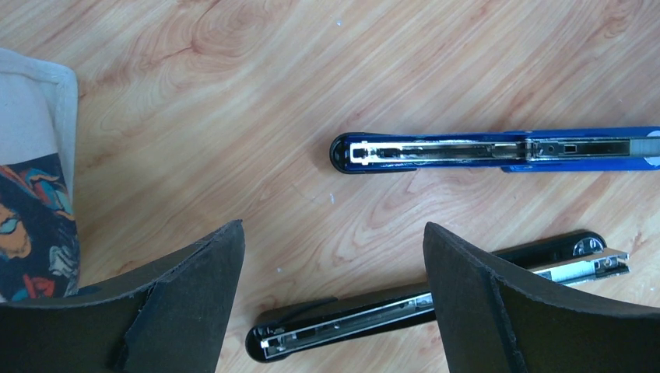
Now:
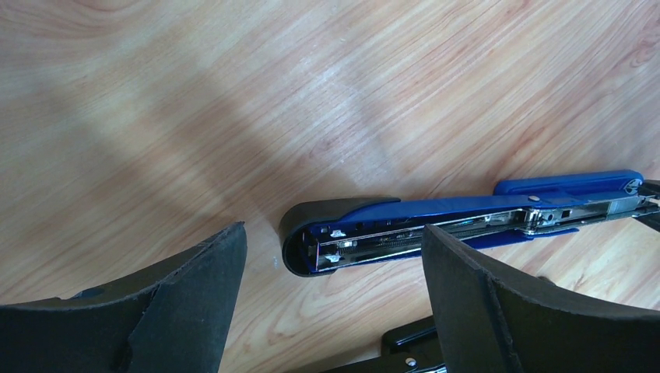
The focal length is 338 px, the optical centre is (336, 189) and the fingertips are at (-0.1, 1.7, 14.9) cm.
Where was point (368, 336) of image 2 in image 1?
[415, 268]
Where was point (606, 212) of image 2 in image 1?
[628, 152]
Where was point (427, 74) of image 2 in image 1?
[419, 65]
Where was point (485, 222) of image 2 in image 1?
[487, 152]
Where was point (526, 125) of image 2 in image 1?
[514, 92]
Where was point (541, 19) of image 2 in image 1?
[501, 17]
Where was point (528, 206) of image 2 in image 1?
[523, 135]
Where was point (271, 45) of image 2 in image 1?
[316, 61]
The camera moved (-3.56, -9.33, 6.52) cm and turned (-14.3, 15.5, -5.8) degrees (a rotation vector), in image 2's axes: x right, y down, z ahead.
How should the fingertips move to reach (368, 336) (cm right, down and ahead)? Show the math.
Match in image 1: (415, 268)
Lens distortion: small
With the camera's turn undone = (415, 268) rotated by (14.3, -15.5, 5.8) degrees = (317, 184)
Shift in y = 184 − 336 = -152 px
Pixels from centre = 184 − 189 = -5 px
Depth = (focal length × move down − pixels from centre × move ahead) ÷ shift = (338 × (-9.33) − (-5) × 6.52) ÷ (-152) = (-3153.54 − (-32.6)) ÷ (-152) = -3120.94 ÷ (-152) = 20.5 cm
Right of the camera = (x − centre x) × depth ÷ focal length = (368 − 336) × 20.5 ÷ 338 = 1.9 cm
Down from the camera = (y − centre y) × depth ÷ focal length = (336 − 189) × 20.5 ÷ 338 = 8.9 cm
From the fingertips = (right, down, depth) − fingertips = (1.9, 8.9, 20.5) − (-0.1, 1.7, 14.9) = (2.0, 7.2, 5.6) cm
Would closing now pinch that exact spot? no
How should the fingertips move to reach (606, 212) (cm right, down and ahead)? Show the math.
Match in image 1: (628, 152)
Lens distortion: small
With the camera's turn undone = (628, 152) rotated by (14.3, -15.5, 5.8) degrees = (510, 99)
Shift in y = 99 − 212 = -113 px
Pixels from centre = 99 − 189 = -90 px
Depth = (focal length × move down − pixels from centre × move ahead) ÷ shift = (338 × (-9.33) − (-90) × 6.52) ÷ (-113) = (-3153.54 − (-586.8)) ÷ (-113) = -2566.74 ÷ (-113) = 22.7 cm
Right of the camera ≈ 18.5 cm
Down from the camera ≈ 1.6 cm
From the fingertips = (right, down, depth) − fingertips = (18.5, 1.6, 22.7) − (-0.1, 1.7, 14.9) = (18.6, -0.1, 7.8) cm
Would closing now pinch that exact spot? no
